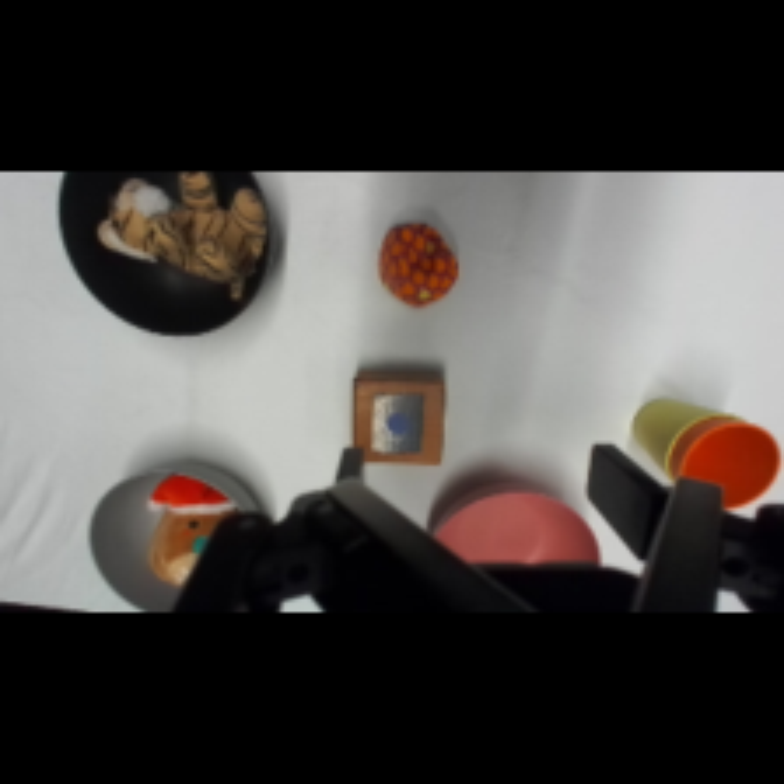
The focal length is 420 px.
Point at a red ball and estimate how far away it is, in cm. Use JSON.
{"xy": [418, 264], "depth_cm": 36.7}
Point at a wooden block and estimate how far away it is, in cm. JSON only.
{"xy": [400, 418], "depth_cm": 41.3}
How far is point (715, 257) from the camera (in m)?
0.406
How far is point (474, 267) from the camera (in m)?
0.413
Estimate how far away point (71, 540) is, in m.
0.503
